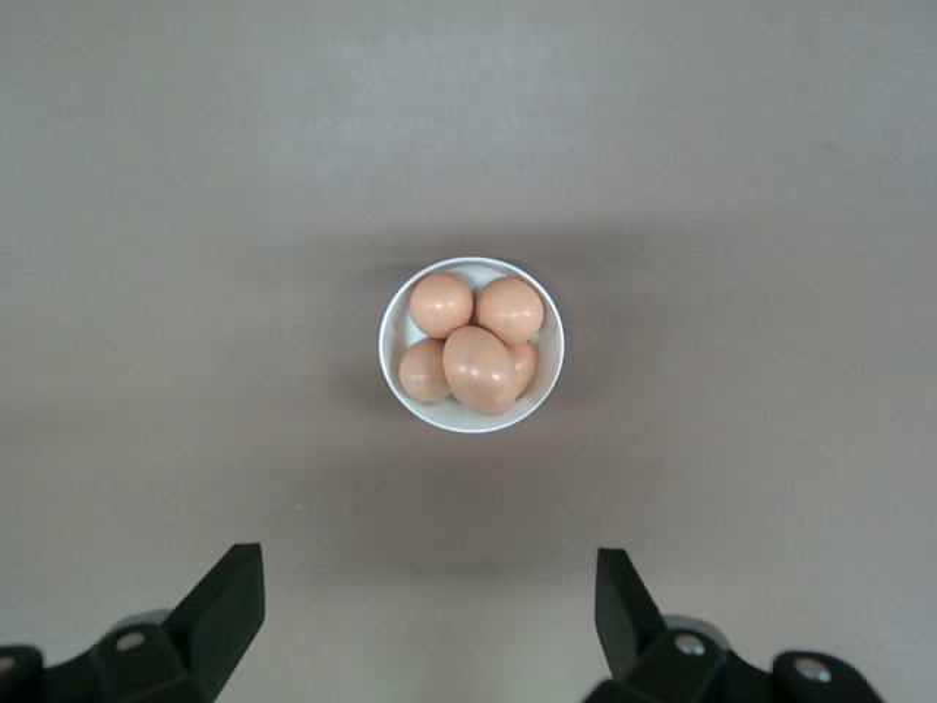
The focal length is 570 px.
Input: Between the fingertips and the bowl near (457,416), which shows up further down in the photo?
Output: The fingertips.
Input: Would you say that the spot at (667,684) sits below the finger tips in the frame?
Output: Yes.
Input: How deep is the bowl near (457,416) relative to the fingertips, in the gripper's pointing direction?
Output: Approximately 0.226 m.
